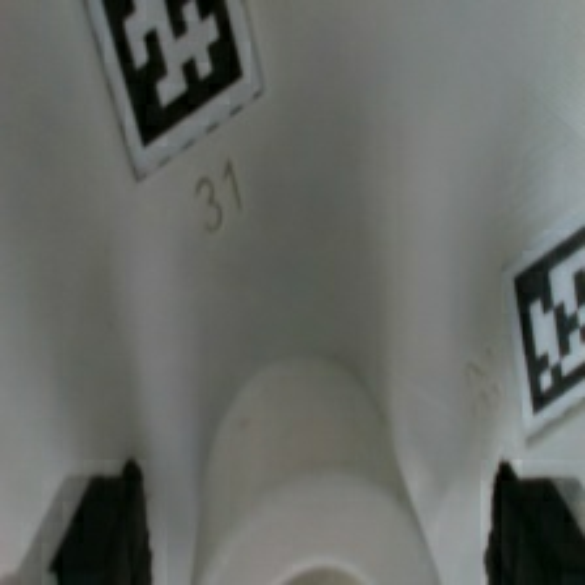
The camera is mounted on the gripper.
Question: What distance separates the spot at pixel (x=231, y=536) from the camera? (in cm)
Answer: 6.5 cm

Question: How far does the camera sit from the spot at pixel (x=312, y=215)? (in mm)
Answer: 86 mm

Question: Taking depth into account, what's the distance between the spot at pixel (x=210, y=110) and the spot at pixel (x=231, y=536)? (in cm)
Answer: 4.5 cm

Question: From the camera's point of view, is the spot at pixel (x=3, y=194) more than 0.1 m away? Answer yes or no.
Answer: no

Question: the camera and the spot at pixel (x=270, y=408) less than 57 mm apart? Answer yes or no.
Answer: no

